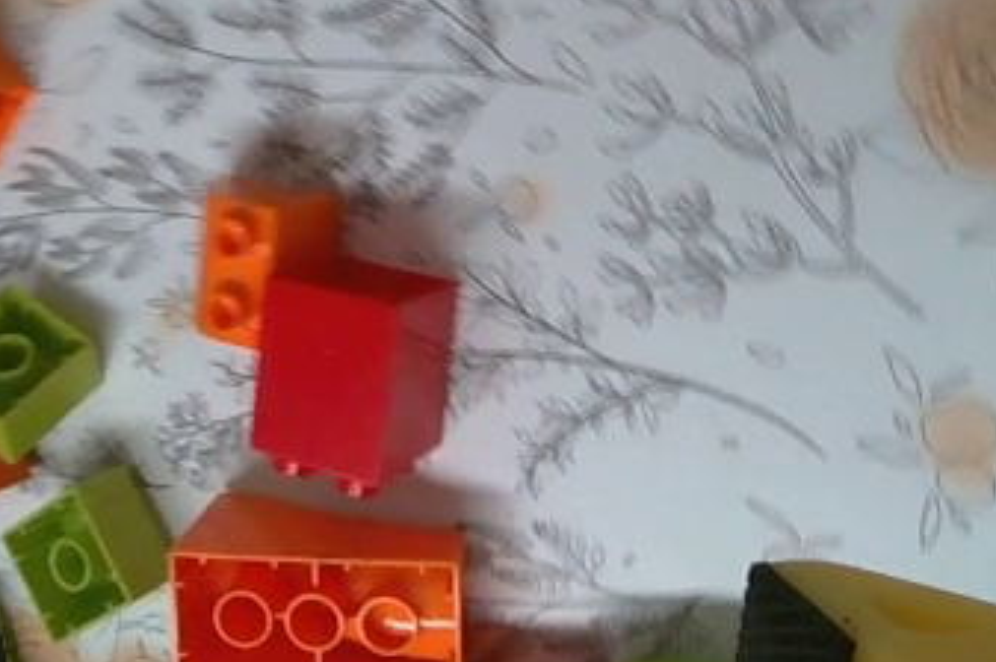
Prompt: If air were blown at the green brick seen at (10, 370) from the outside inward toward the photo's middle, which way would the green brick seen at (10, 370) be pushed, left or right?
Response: Right

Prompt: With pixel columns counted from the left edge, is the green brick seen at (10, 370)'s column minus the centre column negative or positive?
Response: Negative

